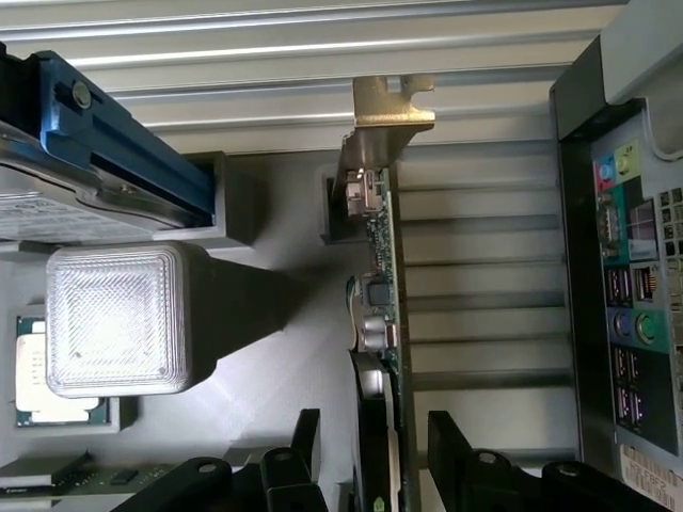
Is the spot at pixel (x=17, y=334) more than 34 cm from where the picture was taken? Return a boolean.
=> False
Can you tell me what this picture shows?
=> Black gripper fingers are positioned on either side of an upright circuit board, with other computer parts around it on a grey surface.
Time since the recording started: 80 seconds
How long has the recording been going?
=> The recording has been going for 80 seconds.
need distance the metal end bracket near (x=388, y=106) to the spot at pixel (x=17, y=334)
(Unit: centimetres)
=> 22.1 cm.
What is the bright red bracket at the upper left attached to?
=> It's blue, not red, and holds a metal drive.
I'd like to know which is nearer the camera: the hard drive near (x=64, y=204) or the metal end bracket near (x=388, y=106).
=> The metal end bracket.
Let me know how far beyond the spot at pixel (x=58, y=349) the spot at pixel (x=481, y=48) sits along the viewing direction. (Unit: centimetres)
=> 14.8 cm.
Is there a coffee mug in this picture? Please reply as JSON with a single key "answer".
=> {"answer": "no"}
